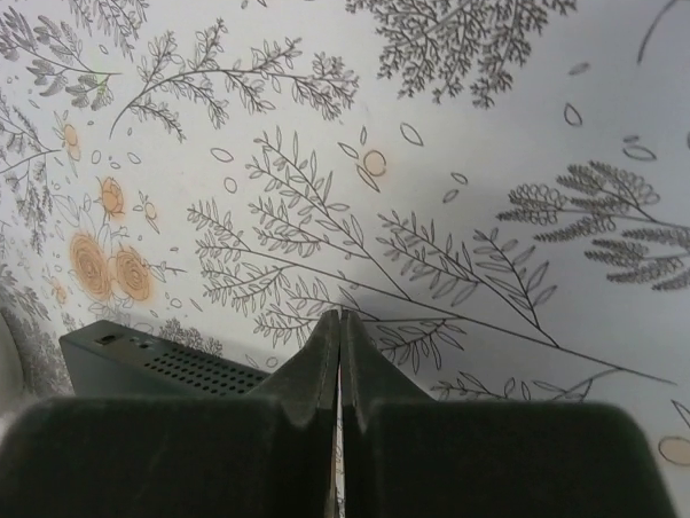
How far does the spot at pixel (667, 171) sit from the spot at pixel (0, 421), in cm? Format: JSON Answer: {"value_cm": 45.0}
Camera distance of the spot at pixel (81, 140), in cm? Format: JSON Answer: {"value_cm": 21.3}
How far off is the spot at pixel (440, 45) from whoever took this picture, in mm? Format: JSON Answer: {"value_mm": 111}
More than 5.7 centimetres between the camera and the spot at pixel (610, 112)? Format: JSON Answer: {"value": true}
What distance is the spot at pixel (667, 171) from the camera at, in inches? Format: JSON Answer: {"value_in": 3.7}
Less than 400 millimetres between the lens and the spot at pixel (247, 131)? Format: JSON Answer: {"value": true}
